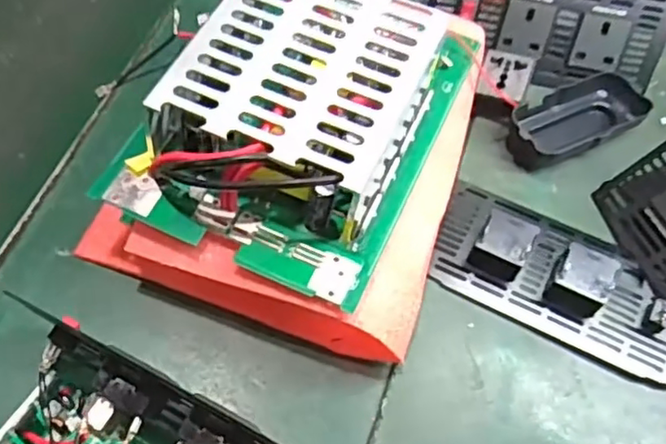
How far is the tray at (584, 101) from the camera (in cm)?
49.2
